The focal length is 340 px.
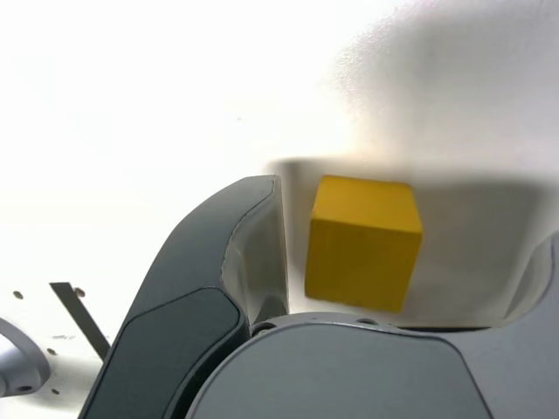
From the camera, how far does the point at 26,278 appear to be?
0.253 meters

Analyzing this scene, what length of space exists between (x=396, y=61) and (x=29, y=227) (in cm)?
24.2

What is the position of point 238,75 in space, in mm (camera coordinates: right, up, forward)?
(-16, 58, 146)

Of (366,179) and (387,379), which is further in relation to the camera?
(366,179)

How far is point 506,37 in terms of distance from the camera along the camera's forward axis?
0.119m

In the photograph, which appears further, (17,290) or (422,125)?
(17,290)

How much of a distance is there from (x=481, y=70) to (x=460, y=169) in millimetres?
40

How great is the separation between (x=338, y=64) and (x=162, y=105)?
83 millimetres

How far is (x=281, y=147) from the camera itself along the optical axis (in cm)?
15.8

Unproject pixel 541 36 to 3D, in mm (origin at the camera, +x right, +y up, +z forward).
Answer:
(91, 60, 116)

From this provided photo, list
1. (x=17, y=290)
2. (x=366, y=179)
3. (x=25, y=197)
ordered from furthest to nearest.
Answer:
(x=17, y=290) > (x=25, y=197) > (x=366, y=179)

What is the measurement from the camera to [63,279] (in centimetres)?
24.4

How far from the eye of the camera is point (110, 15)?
5.74 inches

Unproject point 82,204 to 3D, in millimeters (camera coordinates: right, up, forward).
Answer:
(-117, 3, 204)

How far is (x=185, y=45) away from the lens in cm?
14.5

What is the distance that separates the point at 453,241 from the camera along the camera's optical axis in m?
0.161

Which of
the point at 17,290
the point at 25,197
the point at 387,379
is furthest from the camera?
the point at 17,290

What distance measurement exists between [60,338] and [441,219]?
12.04 inches

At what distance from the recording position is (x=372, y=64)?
0.434 feet

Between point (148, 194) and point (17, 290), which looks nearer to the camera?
point (148, 194)

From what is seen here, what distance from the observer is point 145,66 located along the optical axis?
153 mm

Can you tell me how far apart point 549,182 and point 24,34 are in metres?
0.242

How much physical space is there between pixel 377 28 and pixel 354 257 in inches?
3.36
